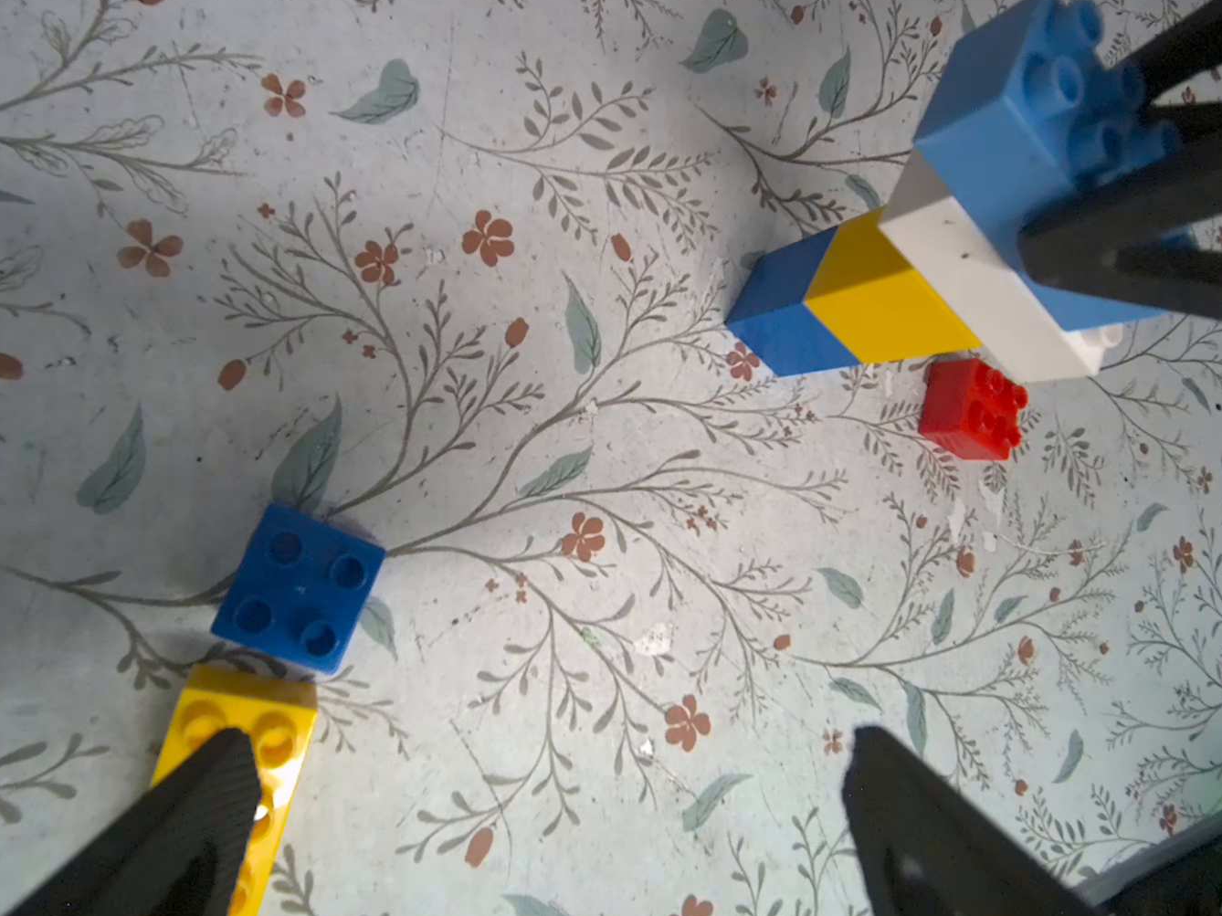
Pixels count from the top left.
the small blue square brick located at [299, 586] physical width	3.1 centimetres
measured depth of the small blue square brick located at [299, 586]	15.3 centimetres
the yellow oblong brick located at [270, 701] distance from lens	15.0 centimetres
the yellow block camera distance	16.8 centimetres
